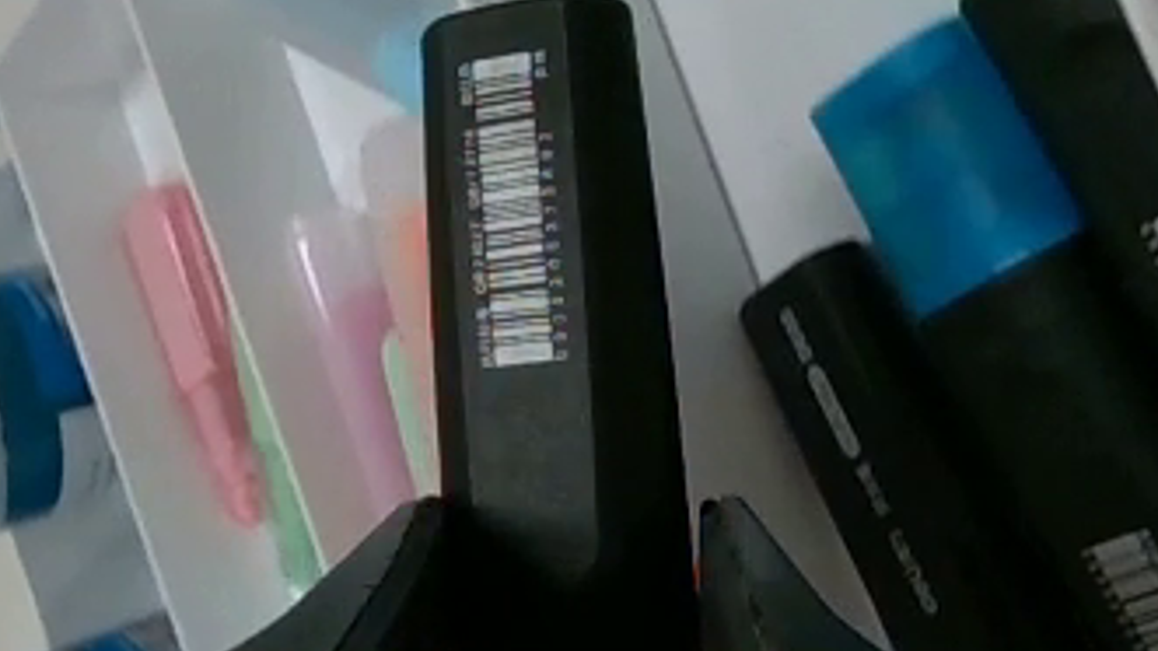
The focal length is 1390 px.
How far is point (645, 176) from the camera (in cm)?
14.9
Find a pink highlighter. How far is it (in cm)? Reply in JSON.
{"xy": [169, 243], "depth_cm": 32.8}
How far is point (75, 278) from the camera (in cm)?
33.1
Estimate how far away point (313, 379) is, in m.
0.273
